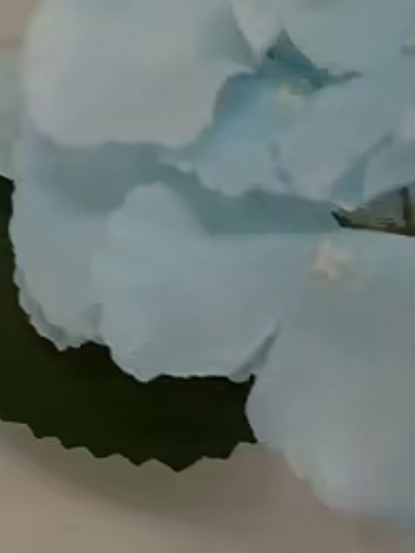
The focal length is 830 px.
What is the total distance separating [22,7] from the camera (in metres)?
0.180

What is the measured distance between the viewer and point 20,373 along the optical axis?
6.83 inches

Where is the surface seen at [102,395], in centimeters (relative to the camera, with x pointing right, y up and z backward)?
(-2.2, -2.5, -17.3)

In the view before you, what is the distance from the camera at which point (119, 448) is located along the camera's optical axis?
178 mm

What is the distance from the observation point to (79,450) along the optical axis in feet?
0.602

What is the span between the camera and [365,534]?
20.4 cm

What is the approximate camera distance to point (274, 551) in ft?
0.647

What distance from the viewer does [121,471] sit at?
186 millimetres

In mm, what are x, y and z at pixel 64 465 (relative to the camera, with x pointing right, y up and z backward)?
(-31, -41, -182)

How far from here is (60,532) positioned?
0.597 ft

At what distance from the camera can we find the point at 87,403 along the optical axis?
0.570ft
